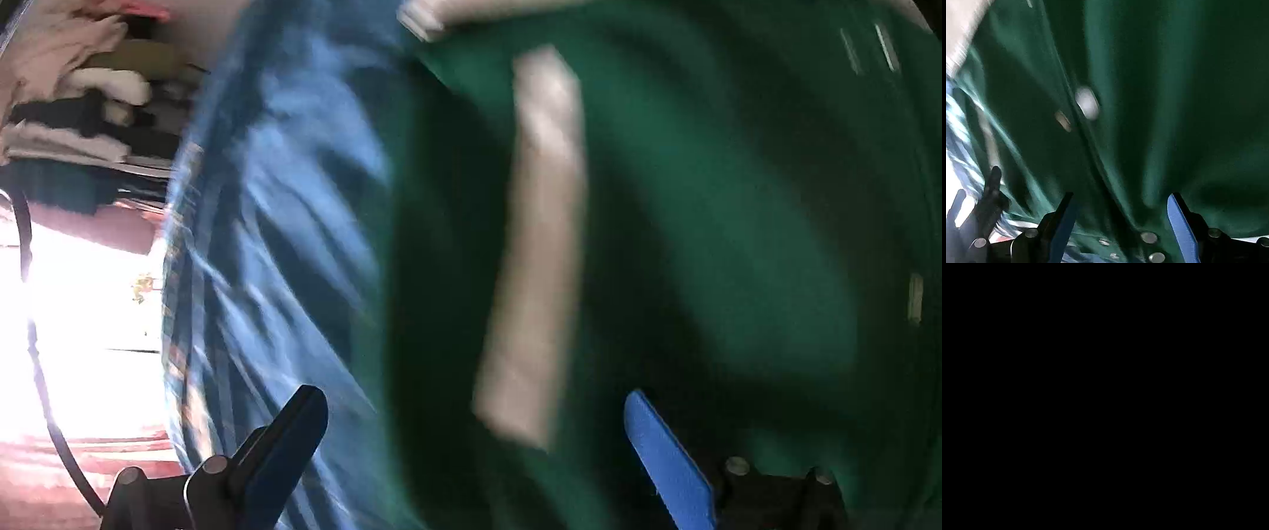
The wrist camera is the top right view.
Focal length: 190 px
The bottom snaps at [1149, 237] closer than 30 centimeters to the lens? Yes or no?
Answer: yes
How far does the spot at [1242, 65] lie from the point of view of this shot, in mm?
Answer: 60 millimeters
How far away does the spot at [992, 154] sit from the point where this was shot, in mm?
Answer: 217 millimeters
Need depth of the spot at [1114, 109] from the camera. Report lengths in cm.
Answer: 10.2 centimeters
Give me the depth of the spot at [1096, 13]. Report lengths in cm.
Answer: 8.4 centimeters
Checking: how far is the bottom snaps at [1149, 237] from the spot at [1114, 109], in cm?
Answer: 10.6 centimeters
